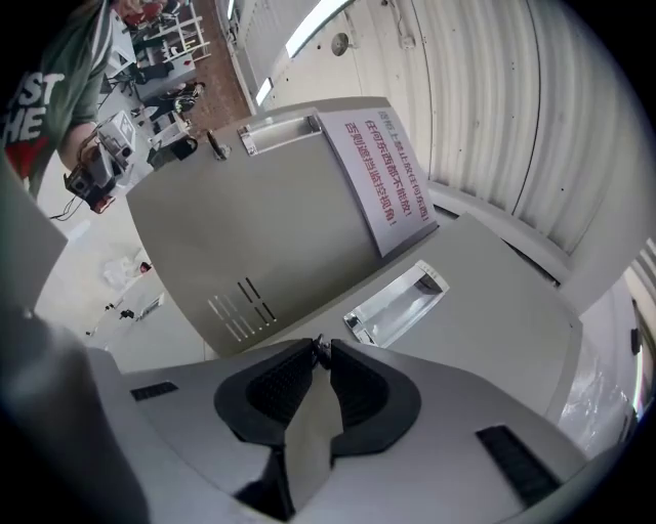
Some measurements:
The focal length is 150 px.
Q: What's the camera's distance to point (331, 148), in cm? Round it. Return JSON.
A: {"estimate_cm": 17}
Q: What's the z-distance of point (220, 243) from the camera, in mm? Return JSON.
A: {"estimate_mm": 149}
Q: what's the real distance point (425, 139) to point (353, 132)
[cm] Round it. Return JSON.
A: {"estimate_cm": 135}
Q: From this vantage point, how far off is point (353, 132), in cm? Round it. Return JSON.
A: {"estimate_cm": 17}
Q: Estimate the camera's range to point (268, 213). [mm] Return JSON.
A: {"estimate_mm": 160}
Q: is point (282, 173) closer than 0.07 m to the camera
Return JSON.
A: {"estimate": false}
